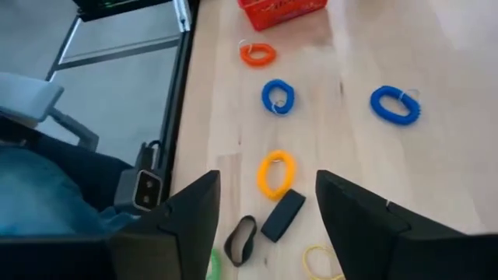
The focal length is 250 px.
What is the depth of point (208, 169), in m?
0.33
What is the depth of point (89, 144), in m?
0.81
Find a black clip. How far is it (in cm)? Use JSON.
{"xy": [283, 214], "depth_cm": 26.9}
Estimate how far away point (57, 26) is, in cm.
231.9
